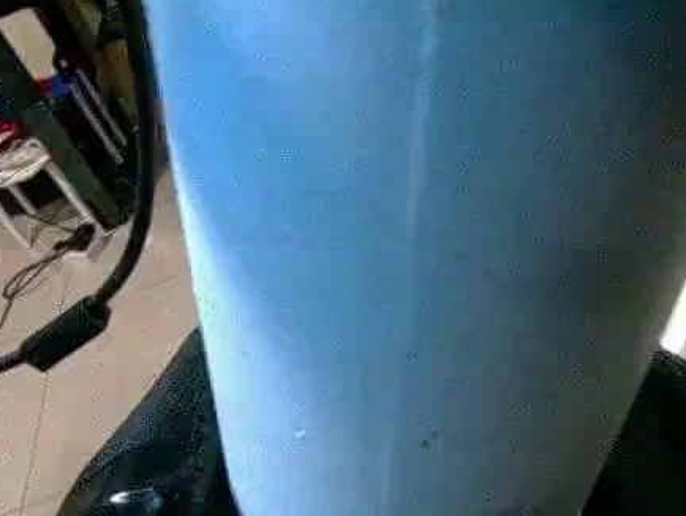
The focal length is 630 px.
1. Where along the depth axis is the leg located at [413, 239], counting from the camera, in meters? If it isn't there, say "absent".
0.05m
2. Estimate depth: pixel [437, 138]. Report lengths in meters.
0.04m
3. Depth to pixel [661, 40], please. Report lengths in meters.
0.04m
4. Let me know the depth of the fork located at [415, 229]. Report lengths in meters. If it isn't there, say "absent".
absent
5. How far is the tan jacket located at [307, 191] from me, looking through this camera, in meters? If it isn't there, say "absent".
absent
